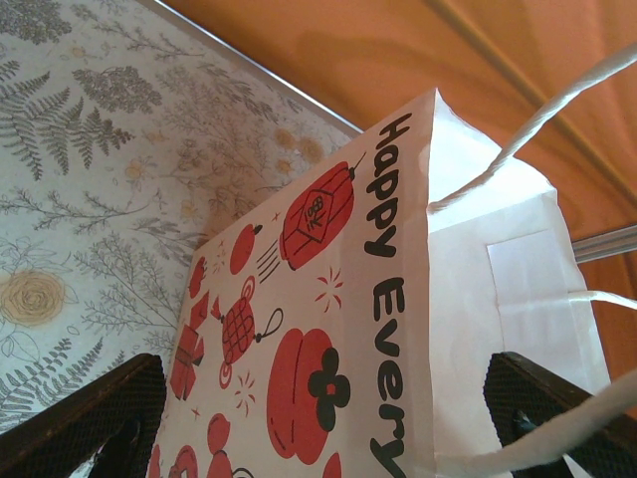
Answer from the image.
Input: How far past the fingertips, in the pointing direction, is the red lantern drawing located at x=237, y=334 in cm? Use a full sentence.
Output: Measured along the approach axis, the fingertips are short of the red lantern drawing located at x=237, y=334 by 10.5 centimetres.
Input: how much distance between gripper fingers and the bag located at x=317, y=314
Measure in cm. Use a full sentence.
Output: The gap between the jaw tips and the bag located at x=317, y=314 is about 7.4 centimetres.
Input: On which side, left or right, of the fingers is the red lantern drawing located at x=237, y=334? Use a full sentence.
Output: The red lantern drawing located at x=237, y=334 is positioned to the gripper's left.
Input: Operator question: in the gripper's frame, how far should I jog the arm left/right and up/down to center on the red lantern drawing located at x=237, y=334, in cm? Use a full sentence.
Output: To center the red lantern drawing located at x=237, y=334 on the tool axis, the gripper moves 5.0 centimetres to the left and 7.8 centimetres down.
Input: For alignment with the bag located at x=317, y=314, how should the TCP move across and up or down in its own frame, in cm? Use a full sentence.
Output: The sideways and vertical offset from the gripper's axis to the bag located at x=317, y=314 is 0.3 centimetres to the left and 3.3 centimetres down.
